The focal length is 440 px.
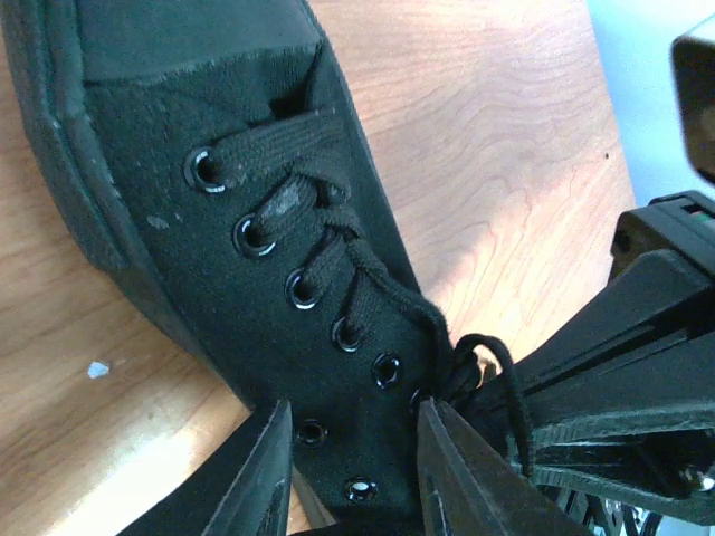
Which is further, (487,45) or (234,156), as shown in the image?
(487,45)

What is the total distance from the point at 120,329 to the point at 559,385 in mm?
113

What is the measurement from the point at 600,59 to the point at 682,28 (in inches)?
3.42

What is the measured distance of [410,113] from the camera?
0.697 feet

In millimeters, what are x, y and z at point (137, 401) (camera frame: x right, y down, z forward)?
(-56, 34, 113)

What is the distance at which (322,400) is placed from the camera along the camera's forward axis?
10.2cm

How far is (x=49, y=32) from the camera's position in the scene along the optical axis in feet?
0.26

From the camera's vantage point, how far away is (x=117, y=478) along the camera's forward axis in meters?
0.11

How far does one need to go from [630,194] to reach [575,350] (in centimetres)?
47.7

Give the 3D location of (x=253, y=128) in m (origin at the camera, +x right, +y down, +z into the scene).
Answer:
(-0.021, -0.030, 0.091)

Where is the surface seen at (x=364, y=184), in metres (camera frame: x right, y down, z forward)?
(0.003, -0.026, 0.134)

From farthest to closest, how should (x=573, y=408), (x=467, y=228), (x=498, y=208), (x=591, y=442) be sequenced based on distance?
(x=498, y=208) → (x=467, y=228) → (x=591, y=442) → (x=573, y=408)

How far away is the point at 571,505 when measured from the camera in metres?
0.29

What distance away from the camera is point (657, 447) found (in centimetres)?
12.3

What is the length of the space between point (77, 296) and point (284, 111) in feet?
0.22

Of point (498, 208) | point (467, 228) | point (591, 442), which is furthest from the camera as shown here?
point (498, 208)

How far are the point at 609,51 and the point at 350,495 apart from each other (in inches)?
22.94

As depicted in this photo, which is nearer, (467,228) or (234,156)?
(234,156)

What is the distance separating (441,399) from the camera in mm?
118

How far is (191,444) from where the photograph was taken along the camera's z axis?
0.400 ft

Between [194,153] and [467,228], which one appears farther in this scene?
[467,228]

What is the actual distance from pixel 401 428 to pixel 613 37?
0.57m

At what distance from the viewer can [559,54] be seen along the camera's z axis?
14.86 inches
